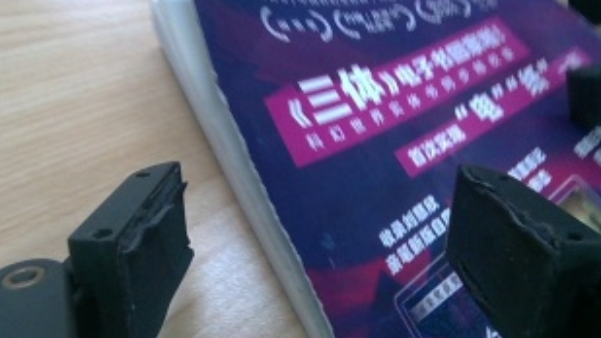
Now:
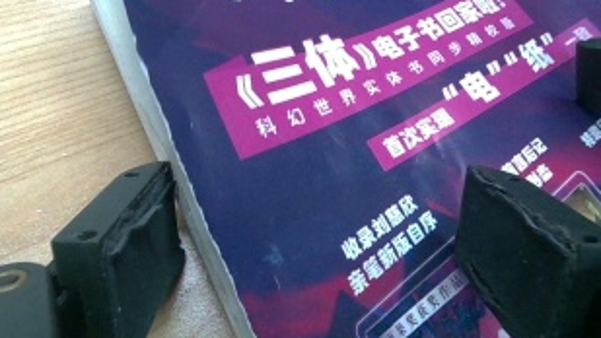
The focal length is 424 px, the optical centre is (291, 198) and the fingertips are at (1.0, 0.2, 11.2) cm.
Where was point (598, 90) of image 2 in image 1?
[587, 108]
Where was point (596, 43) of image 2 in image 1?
[582, 70]
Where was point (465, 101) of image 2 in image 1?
[474, 120]
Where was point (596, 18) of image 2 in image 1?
[584, 48]
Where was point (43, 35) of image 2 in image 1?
[123, 74]
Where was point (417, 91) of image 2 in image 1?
[434, 112]
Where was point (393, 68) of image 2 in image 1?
[413, 94]
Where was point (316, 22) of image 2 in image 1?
[348, 56]
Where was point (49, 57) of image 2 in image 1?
[129, 90]
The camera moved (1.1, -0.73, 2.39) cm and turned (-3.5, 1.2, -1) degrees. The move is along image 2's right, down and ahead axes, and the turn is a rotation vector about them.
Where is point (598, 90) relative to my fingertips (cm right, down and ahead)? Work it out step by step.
Match in image 1: (587, 108)
Lens distortion: small, but the point shifts too little to triangulate reliably
Depth by eye ≈ 12.7 cm
Right of the camera = (x − centre x) × depth / focal length = (598 − 291) × 12.7 / 424 = 9.2 cm
Down from the camera = (y − centre y) × depth / focal length = (90 − 198) × 12.7 / 424 = -3.2 cm
From the fingertips = (right, down, depth) − fingertips = (9.2, -3.2, 12.7) − (1.0, 0.2, 11.2) = (8.2, -3.4, 1.5) cm
Is that point where the fingertips would close? no
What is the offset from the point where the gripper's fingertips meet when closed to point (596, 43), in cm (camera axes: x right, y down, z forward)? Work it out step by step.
Match in image 1: (582, 70)
Lens distortion: small
Corrected for the turn = (582, 70) rotated by (3.5, -1.2, 1) degrees = (577, 48)
Shift in x = 577 − 596 = -19 px
Pixels from centre = 577 − 291 = 286 px
Depth = (focal length × move right − pixels from centre × move ahead) / shift = (424 × 1.1 − 286 × 2.39) / (-19) = (466.4 − 683.54) / (-19) = -217.14 / (-19) = 11.4 cm
Right of the camera ≈ 8.3 cm
Down from the camera ≈ -4.3 cm
From the fingertips = (right, down, depth) − fingertips = (8.3, -4.3, 11.4) − (1.0, 0.2, 11.2) = (7.3, -4.5, 0.2) cm
Is that point where the fingertips would close? no
